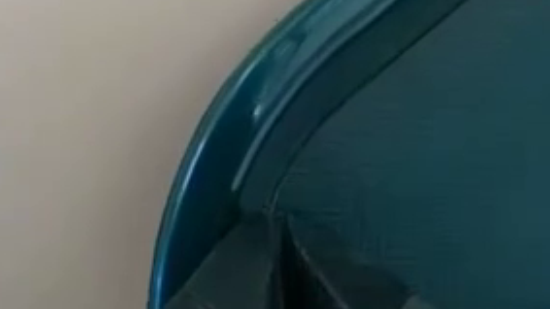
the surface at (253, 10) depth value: 0.122m
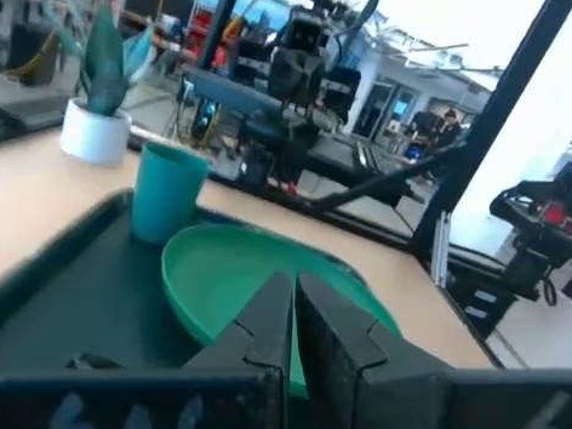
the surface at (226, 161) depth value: 0.784m
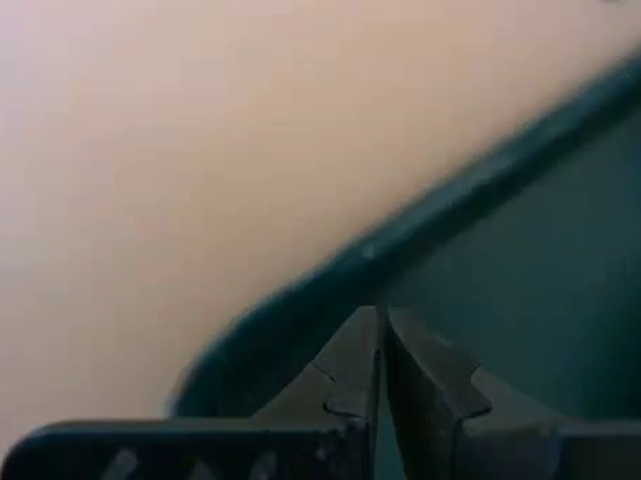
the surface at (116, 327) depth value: 0.166m
